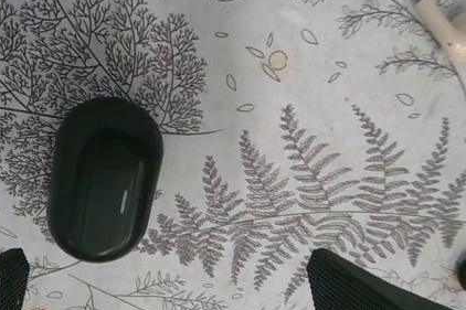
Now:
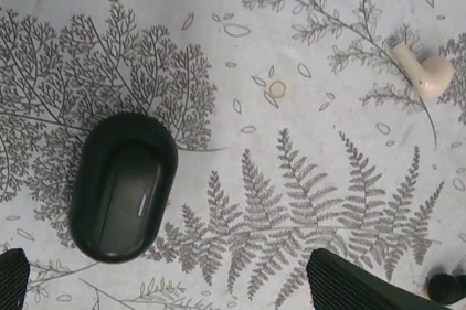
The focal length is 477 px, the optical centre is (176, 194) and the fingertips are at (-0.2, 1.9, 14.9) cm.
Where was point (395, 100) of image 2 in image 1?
[420, 66]
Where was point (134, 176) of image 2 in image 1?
[112, 171]
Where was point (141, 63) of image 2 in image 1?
[117, 39]
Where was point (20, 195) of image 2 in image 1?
out of view
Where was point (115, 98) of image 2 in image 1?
[90, 81]
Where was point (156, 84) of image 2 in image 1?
[135, 62]
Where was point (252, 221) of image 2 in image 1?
[255, 208]
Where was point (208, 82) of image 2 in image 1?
[195, 56]
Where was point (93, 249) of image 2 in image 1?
[74, 248]
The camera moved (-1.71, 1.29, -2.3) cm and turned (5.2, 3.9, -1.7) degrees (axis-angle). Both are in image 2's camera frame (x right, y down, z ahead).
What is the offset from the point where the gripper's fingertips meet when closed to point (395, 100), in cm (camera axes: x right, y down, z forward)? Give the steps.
In image 1: (420, 66)
Lens distortion: small
Corrected for the turn = (420, 66) rotated by (-5.2, -3.9, 1.7) degrees = (379, 121)
Disparity in y = 121 - 100 = 21 px
Pixels from centre = 121 - 194 = -73 px
Depth = (focal length * move down - pixels from centre * move ahead) / disparity = (477 * 1.29 - (-73) * (-2.3)) / 21 = (615.33 - 167.9) / 21 = 447.43 / 21 = 21.3 cm
Right of the camera = (x - centre x) * depth / focal length = (395 - 176) * 21.3 / 477 = 9.8 cm
Down from the camera = (y - centre y) * depth / focal length = (100 - 194) * 21.3 / 477 = -4.2 cm
Offset = (right, down, depth) - fingertips = (9.8, -4.2, 21.3) - (-0.2, 1.9, 14.9) = (10.0, -6.1, 6.4) cm
Between the fingers? no
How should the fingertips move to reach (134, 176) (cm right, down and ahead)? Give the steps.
In image 1: (112, 171)
Lens distortion: small
Corrected for the turn = (112, 171) rotated by (-5.2, -3.9, 1.7) degrees = (79, 212)
Disparity in x = 79 - 134 = -55 px
Pixels from centre = 79 - 176 = -97 px
Depth = (focal length * move right - pixels from centre * move ahead) / disparity = (477 * (-1.71) - (-97) * (-2.3)) / (-55) = (-815.67 - 223.1) / (-55) = -1038.77 / (-55) = 18.9 cm
Right of the camera = (x - centre x) * depth / focal length = (134 - 176) * 18.9 / 477 = -1.7 cm
Down from the camera = (y - centre y) * depth / focal length = (176 - 194) * 18.9 / 477 = -0.7 cm
Offset = (right, down, depth) - fingertips = (-1.7, -0.7, 18.9) - (-0.2, 1.9, 14.9) = (-1.5, -2.6, 4.0) cm
Between the fingers? no
